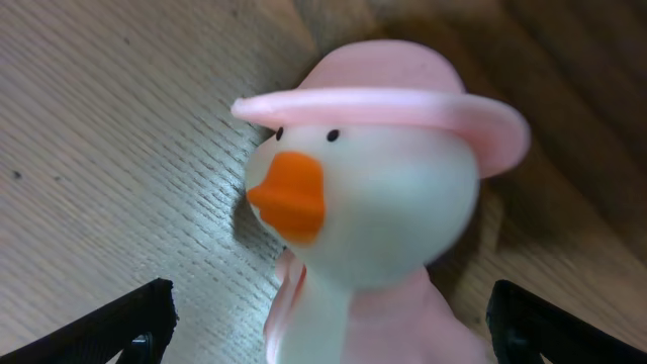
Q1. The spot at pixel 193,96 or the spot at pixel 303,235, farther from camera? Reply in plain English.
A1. The spot at pixel 193,96 is further.

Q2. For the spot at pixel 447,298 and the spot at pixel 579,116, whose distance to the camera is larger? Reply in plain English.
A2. It's the spot at pixel 447,298.

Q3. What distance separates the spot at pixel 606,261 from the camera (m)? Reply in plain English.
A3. Somewhere near 0.106 metres.

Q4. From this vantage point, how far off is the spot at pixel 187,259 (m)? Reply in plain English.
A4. About 0.126 metres from the camera.

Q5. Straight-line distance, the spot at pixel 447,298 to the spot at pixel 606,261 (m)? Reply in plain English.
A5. Close to 0.052 metres.

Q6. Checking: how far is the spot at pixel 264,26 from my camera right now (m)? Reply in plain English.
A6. Somewhere near 0.098 metres.

